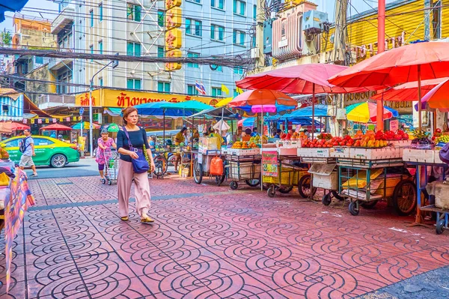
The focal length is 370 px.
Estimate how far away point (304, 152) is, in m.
7.73
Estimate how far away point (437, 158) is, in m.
5.40
